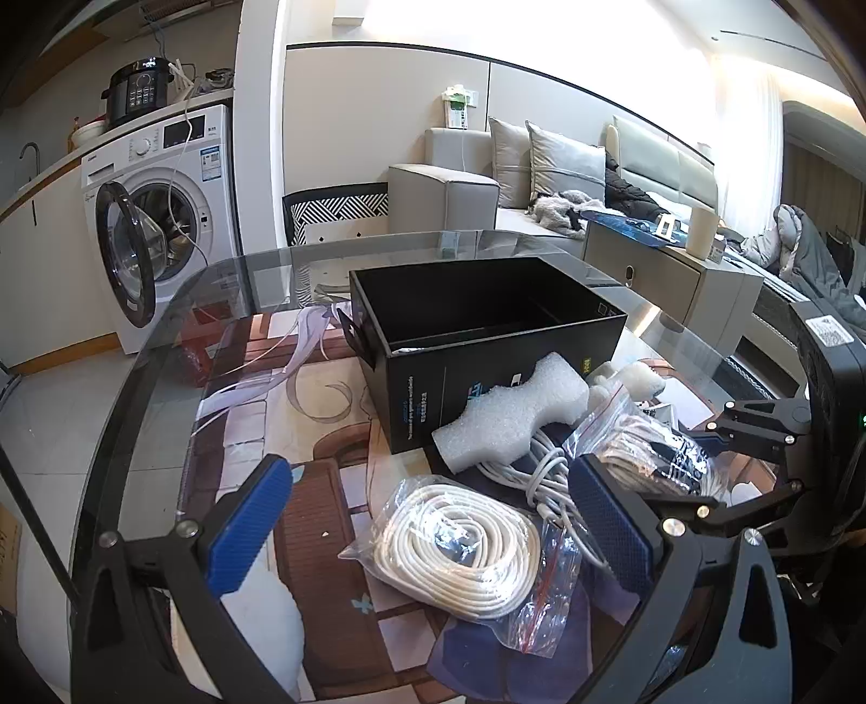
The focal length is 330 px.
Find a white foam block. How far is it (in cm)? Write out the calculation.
Location: (494, 429)
Edges: (494, 387), (529, 446)
Size in pixels = √((529 − 494)² + (446 − 387)²) = 69 px
Physical size ≈ 4.0 cm
Depth = focal length × physical size / size in pixels = 330 × 4.0 / 69 = 19.1 cm
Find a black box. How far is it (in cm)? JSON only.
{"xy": [437, 333], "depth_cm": 30.2}
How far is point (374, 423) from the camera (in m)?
0.220
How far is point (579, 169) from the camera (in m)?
1.254
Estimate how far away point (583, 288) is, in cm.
24.6
